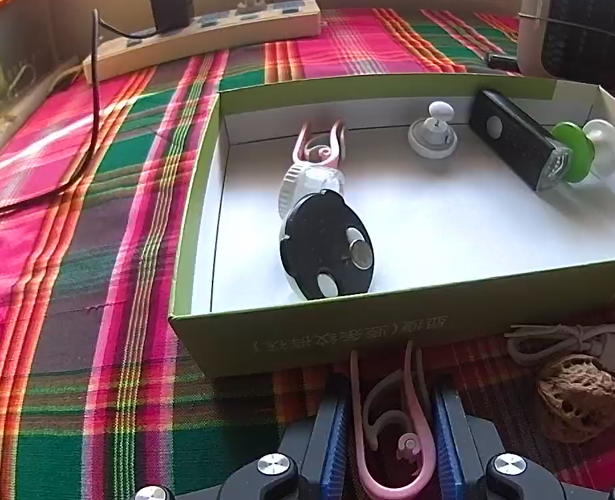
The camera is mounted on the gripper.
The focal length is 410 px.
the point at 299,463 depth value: 7.8 centimeters
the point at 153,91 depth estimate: 31.5 centimeters
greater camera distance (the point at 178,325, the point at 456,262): the point at 456,262
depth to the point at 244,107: 21.2 centimeters
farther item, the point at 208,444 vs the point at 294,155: the point at 294,155
